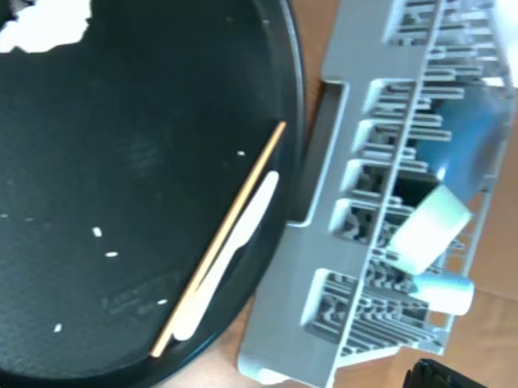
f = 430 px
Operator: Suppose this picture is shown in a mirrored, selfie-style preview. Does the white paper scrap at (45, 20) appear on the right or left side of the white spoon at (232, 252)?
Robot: Right.
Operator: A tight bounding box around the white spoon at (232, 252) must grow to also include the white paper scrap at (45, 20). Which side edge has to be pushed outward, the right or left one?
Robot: Left.
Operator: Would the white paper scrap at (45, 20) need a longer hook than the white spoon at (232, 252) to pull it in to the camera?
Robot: No.
